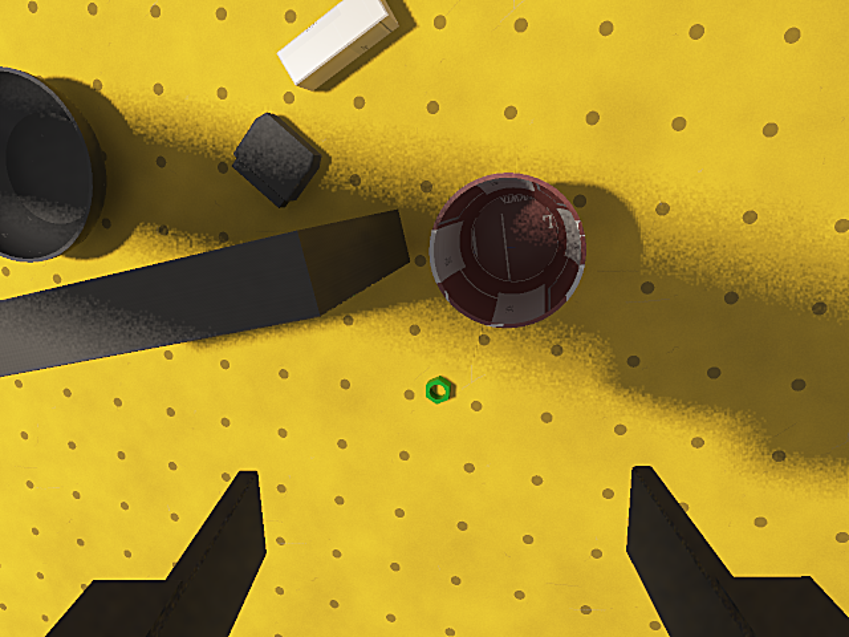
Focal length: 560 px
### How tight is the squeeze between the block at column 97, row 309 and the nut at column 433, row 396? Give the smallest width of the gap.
0.064 m

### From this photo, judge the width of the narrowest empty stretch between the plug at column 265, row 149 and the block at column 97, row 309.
0.014 m

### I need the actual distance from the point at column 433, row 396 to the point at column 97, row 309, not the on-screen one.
0.170 m

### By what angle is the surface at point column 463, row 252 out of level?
77°

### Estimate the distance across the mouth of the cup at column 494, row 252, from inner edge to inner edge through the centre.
0.059 m

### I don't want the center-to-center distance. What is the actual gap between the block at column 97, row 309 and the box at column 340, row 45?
0.067 m

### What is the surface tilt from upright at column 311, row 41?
90°

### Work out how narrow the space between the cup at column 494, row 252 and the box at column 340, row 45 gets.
0.088 m

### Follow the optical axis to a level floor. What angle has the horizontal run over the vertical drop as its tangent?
19°

